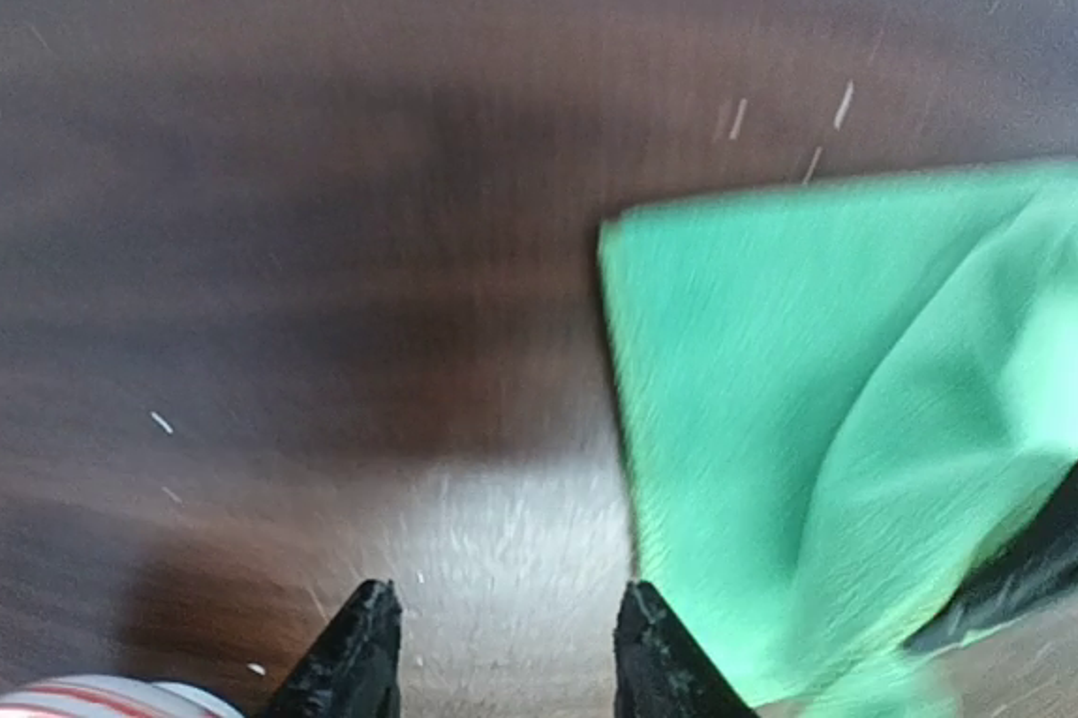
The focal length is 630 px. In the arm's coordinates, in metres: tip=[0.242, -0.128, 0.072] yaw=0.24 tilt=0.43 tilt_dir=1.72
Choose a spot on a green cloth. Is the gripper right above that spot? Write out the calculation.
Green cloth: at (851, 356)
Where the gripper would land: (494, 486)
Gap right in the image ≈ 0.098 m
Gap up in the image ≈ 0.035 m
Image right, in the arm's axes = (cos(yaw), sin(yaw)) = (cos(0.24), sin(0.24)) = (0.971, 0.238)
Image up, in the arm's axes = (-sin(yaw), cos(yaw)) = (-0.238, 0.971)
Move = gap right × image right + gap up × image up = 0.098 × (0.971, 0.238) + 0.035 × (-0.238, 0.971) = (0.087, 0.057) m
New position = tip + move = (0.242, -0.128) + (0.087, 0.057) = (0.329, -0.071) m
Length of the move = √(0.087² + 0.057²) = 0.104 m
Lined up (within 0.02 m)? 0.104 ≥ 0.02, so no
